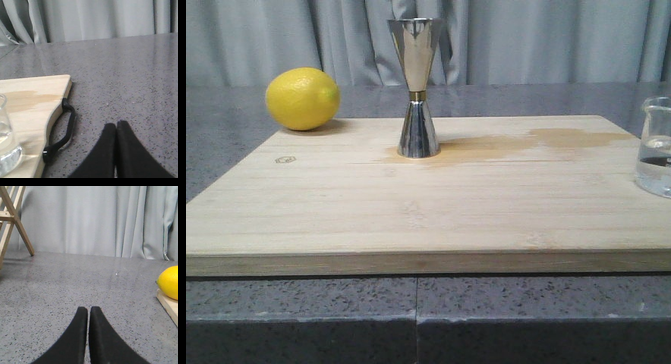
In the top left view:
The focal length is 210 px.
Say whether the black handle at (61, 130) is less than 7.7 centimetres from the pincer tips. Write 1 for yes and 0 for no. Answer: 0
